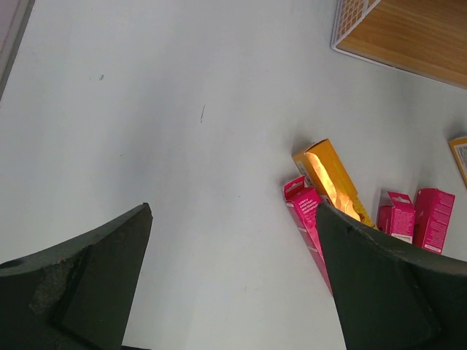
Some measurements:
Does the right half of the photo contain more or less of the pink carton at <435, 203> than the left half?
more
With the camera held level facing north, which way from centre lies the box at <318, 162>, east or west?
east
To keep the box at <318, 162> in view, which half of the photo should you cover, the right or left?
left
